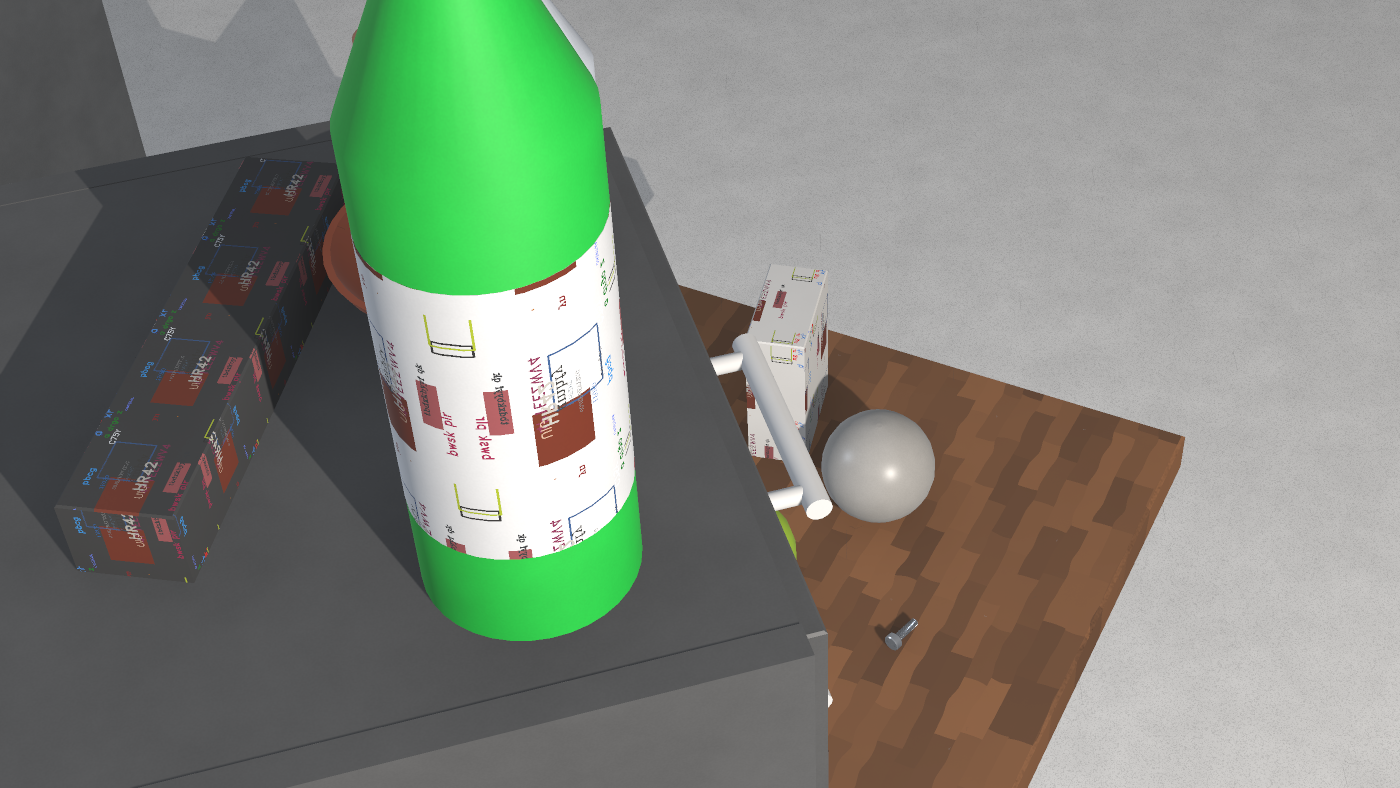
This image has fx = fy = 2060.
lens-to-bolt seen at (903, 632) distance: 45.5 inches
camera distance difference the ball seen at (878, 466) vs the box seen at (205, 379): 17.8 inches
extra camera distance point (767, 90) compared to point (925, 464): 64.3 inches
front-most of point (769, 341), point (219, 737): point (219, 737)
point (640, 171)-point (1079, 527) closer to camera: point (1079, 527)
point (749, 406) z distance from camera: 48.9 inches
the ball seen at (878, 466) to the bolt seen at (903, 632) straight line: 3.8 inches
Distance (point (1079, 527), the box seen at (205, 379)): 25.0 inches
